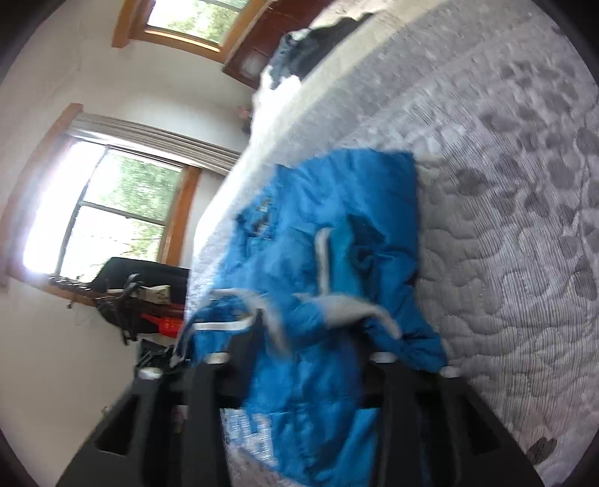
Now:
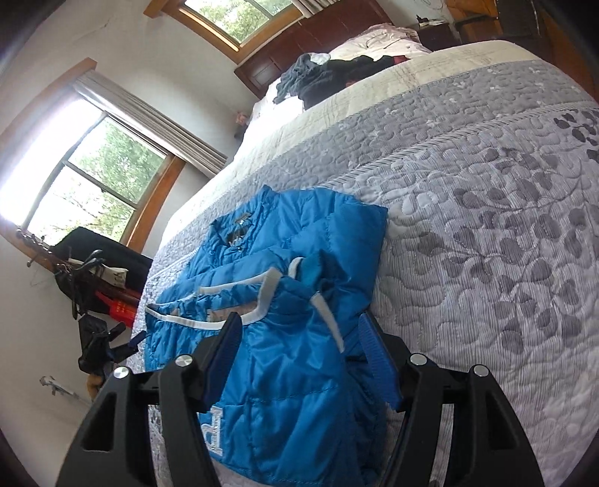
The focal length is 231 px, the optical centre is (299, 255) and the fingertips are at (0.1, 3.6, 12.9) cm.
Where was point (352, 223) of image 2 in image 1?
[376, 176]
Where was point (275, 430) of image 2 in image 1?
[327, 438]
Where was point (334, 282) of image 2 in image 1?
[371, 248]
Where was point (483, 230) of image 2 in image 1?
[525, 154]
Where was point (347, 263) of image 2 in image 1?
[382, 223]
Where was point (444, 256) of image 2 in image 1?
[491, 193]
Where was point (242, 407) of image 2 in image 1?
[286, 415]
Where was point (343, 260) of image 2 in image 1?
[375, 220]
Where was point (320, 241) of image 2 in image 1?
[346, 205]
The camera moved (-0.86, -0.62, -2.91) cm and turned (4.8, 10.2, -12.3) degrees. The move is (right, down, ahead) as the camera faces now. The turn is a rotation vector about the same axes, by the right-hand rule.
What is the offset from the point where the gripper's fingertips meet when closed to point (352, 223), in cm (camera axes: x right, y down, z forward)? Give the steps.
Same point in image 1: (376, 176)
Lens distortion: too large to triangulate
Depth by eye ≈ 20.5 cm
Right of the camera ≈ 4.8 cm
Down from the camera ≈ -3.0 cm
Offset = (right, down, depth) - fingertips = (4.8, -3.0, 20.5) - (0.1, 3.6, 12.9) = (4.7, -6.6, 7.6) cm
Would the fingertips close on that exact spot? no
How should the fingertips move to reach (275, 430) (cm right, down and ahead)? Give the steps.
Same point in image 1: (327, 438)
Lens distortion: large, but it mostly cancels out here
Corrected for the turn = (327, 438) rotated by (-4.8, -10.2, 12.3) degrees = (241, 471)
Disparity in y = 471 - 430 = 41 px
Pixels from centre = 471 - 255 = 216 px
Depth = (focal length × move down - pixels from centre × move ahead) / disparity = (231 × (-0.62) - 216 × (-2.91)) / 41 = (-143.22 - (-628.56)) / 41 = 485.34 / 41 = 11.8 cm
Right of the camera ≈ -1.6 cm
Down from the camera ≈ 11.4 cm
Offset = (right, down, depth) - fingertips = (-1.6, 11.4, 11.8) - (0.1, 3.6, 12.9) = (-1.7, 7.8, -1.1) cm
Would the fingertips close on that exact spot? no
